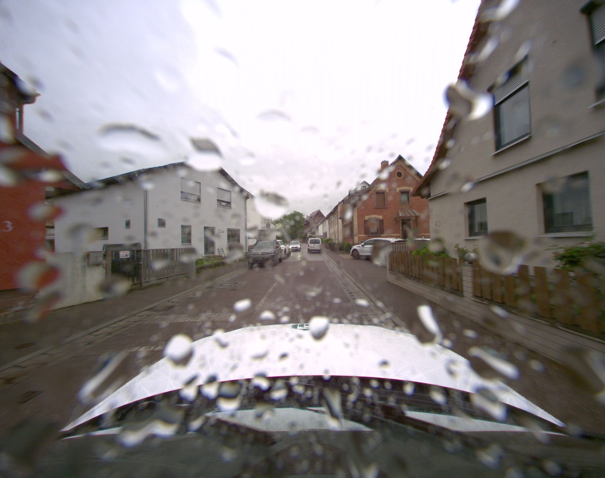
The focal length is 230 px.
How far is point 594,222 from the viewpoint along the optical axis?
11.4ft

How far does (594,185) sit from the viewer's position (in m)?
3.43

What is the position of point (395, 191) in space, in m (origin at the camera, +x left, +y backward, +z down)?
(-9.28, -23.57, -4.75)

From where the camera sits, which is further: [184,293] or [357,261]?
[357,261]

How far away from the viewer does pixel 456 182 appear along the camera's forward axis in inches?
263

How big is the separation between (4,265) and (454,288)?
8.83 metres

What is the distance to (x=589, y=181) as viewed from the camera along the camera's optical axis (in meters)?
3.50

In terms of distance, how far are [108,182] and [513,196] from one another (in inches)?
755

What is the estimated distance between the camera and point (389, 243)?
1348 cm

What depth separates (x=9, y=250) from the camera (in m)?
4.63

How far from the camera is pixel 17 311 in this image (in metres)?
4.71

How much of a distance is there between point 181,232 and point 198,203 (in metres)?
2.39

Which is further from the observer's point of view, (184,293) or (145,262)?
(145,262)

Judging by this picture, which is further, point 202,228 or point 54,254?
point 202,228

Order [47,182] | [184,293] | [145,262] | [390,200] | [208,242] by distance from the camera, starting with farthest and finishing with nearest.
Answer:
[390,200], [208,242], [145,262], [184,293], [47,182]

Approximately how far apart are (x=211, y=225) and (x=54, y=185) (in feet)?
38.6

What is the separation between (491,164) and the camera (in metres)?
5.46

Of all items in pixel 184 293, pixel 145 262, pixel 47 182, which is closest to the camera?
pixel 47 182

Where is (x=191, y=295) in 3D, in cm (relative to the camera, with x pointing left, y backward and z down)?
(359, -704, 177)

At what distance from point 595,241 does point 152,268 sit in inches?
445

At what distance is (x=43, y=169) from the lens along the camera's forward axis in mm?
5102

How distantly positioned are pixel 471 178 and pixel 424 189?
2.50 meters

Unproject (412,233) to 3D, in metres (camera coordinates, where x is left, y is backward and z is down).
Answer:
(-11.05, -23.74, -0.39)
